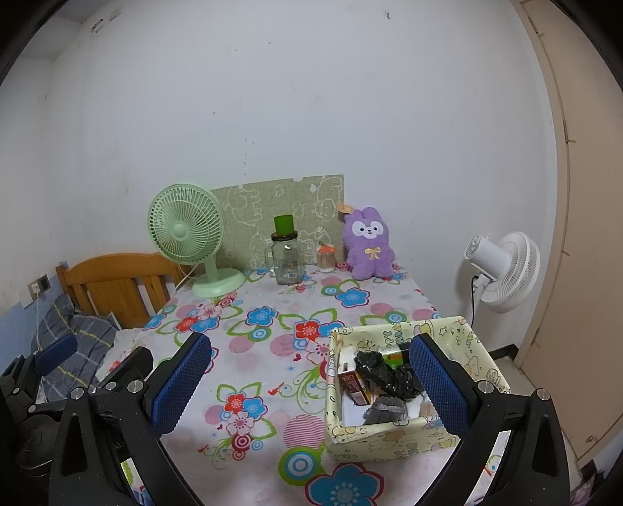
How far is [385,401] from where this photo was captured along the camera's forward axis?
0.232 metres

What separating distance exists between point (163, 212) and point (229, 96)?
1.407ft

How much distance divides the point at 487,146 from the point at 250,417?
105.4 centimetres

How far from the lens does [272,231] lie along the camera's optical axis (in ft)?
2.506

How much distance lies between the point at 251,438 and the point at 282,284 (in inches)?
18.08

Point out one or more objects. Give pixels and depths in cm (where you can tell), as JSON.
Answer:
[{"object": "glass jar", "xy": [287, 257]}, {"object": "yellow fabric box", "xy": [393, 440], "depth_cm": 17.4}, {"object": "black crumpled bag", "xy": [385, 374], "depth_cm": 24.5}, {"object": "purple plush rabbit", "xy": [368, 245], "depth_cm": 64.6}, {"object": "flowered bench", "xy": [273, 351], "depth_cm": 42.1}]

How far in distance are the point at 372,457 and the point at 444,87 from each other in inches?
39.09

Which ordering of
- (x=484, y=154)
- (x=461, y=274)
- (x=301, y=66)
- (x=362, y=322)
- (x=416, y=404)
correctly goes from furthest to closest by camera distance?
1. (x=461, y=274)
2. (x=484, y=154)
3. (x=301, y=66)
4. (x=362, y=322)
5. (x=416, y=404)

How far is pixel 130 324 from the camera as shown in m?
0.874

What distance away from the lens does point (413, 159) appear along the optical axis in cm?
66.9

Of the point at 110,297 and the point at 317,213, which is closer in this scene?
the point at 317,213

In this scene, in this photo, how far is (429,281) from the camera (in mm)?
827

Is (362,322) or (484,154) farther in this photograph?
(484,154)

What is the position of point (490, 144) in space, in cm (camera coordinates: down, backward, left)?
(-46.1, -62.1, -68.1)

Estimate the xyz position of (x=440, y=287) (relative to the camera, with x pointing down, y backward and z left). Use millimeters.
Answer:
(80, -837, -513)

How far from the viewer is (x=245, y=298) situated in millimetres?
621

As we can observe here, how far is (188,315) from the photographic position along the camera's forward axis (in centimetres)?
55.7

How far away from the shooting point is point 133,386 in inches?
2.43
